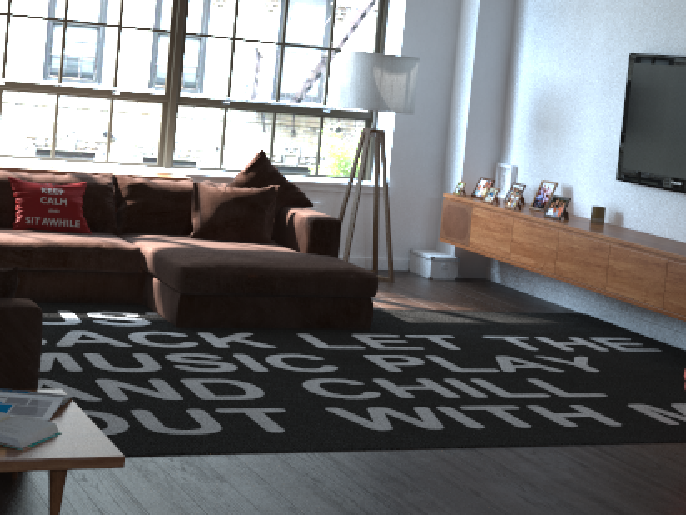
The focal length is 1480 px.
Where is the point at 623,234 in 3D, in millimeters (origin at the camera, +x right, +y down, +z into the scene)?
(1707, -139, 8892)

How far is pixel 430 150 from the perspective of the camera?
11.0m

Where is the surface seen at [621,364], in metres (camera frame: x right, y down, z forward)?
(1.53, 0.59, 8.03)

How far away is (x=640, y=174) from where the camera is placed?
9.05m

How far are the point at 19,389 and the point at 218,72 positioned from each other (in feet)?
18.7

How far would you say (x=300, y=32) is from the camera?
1083 cm

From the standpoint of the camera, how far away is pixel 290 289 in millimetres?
8165

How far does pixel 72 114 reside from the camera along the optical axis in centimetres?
1034

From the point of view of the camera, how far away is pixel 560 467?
579cm

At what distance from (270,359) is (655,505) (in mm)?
2538

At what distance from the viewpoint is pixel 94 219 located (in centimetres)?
905

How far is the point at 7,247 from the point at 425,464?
3.43 metres

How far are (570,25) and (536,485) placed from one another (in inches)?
205

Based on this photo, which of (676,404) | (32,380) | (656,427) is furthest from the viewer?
(676,404)

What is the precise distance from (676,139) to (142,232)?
3.30 metres

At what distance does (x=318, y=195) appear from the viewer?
10716 millimetres

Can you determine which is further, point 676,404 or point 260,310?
point 260,310

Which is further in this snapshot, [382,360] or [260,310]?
[260,310]

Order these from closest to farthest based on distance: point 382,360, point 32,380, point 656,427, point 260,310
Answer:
point 32,380 < point 656,427 < point 382,360 < point 260,310

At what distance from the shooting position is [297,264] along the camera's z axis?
830 cm

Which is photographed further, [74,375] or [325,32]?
[325,32]

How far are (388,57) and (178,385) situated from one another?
4.06 metres

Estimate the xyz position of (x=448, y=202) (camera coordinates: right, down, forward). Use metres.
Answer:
(0.76, -0.40, 10.62)
